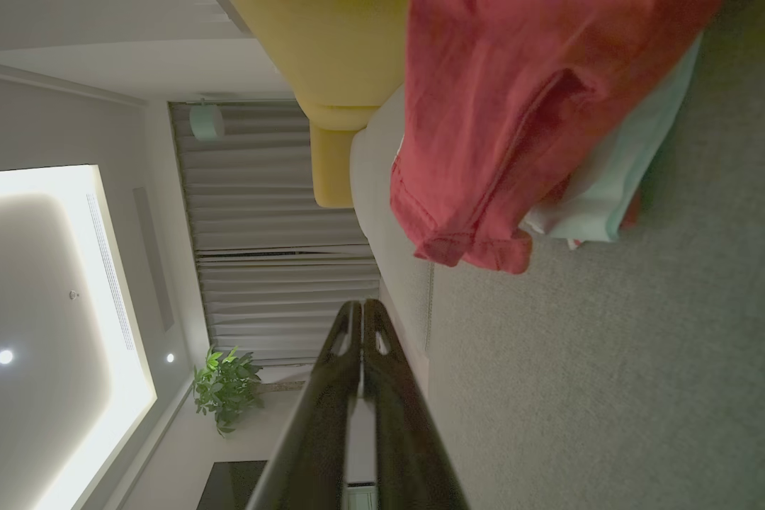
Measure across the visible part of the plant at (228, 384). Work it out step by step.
Physical size ≈ 71.9 cm
Edges: (227, 356), (230, 431)
Size in pixels = √((230 − 227)² + (431 − 356)²) = 75 px
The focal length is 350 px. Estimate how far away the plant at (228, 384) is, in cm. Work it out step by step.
Distance from the camera = focal length × physical size ÷ size in pixels = 350 × 71.9 ÷ 75 = 335.5 cm
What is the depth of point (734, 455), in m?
0.098
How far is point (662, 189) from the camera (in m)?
0.118
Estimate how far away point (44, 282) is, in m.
2.243
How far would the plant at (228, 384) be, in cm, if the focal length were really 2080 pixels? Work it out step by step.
Distance from the camera = focal length × physical size ÷ size in pixels = 2080 × 71.9 ÷ 75 = 1994.0 cm
